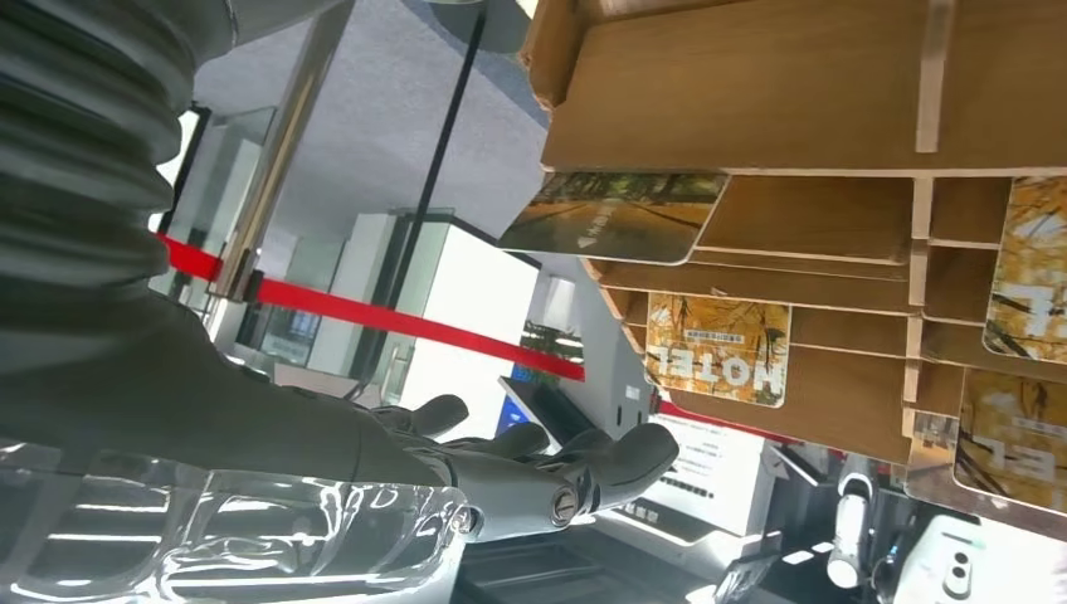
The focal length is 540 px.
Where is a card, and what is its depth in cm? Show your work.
Location: (717, 350)
Endpoints: (645, 343), (788, 357)
Span in pixels = √((788 − 645)² + (357 − 343)²) = 144 px
Actual span ≈ 4.9 cm
Depth = focal length × actual span ÷ span in pixels = 540 × 4.9 ÷ 144 = 18.4 cm
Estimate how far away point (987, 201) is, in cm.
11.5
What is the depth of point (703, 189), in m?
0.12
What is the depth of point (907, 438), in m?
0.18
